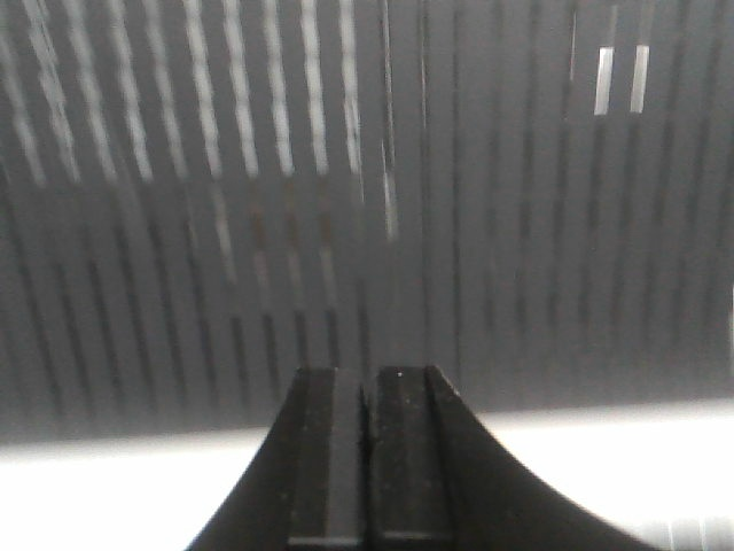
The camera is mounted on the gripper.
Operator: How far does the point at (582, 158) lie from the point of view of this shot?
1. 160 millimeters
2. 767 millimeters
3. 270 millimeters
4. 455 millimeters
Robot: 3. 270 millimeters
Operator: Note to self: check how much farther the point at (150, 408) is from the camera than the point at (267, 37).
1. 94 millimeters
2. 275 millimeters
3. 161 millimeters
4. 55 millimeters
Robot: 4. 55 millimeters
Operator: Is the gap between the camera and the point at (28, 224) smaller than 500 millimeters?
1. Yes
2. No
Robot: 1. Yes
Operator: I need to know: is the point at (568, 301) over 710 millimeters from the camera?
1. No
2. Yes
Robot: 1. No
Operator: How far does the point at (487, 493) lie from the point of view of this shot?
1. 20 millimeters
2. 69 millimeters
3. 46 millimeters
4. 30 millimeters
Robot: 2. 69 millimeters
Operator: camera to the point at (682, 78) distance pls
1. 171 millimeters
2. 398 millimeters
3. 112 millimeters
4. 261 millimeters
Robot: 4. 261 millimeters
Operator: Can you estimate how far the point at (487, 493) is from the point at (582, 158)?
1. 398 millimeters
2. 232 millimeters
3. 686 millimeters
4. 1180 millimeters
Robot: 2. 232 millimeters
